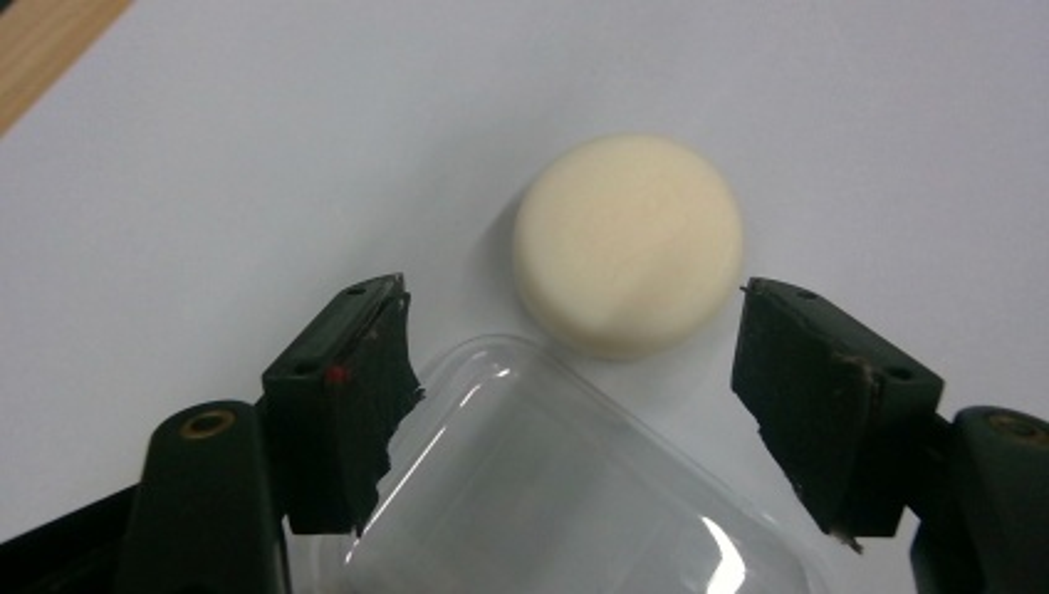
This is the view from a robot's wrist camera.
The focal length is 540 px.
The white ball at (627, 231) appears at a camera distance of 0.149 metres.
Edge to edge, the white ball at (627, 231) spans 0.062 metres.
